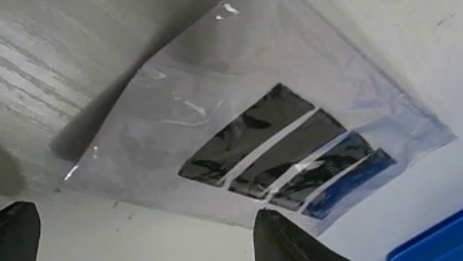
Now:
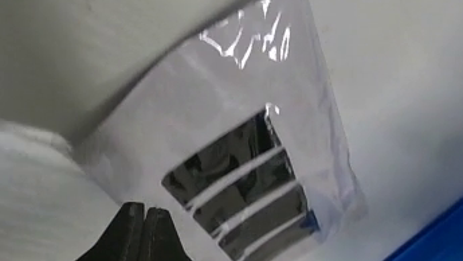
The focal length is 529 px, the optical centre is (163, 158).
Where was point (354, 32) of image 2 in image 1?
out of view
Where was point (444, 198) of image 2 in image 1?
out of view
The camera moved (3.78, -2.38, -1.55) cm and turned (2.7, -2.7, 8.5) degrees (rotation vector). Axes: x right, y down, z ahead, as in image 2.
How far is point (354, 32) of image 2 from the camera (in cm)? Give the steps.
Match in image 1: out of view, so can't triangulate
Depth ~ 18.3 cm
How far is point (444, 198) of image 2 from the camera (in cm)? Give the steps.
Match in image 1: out of view, so can't triangulate
Depth ~ 33.9 cm
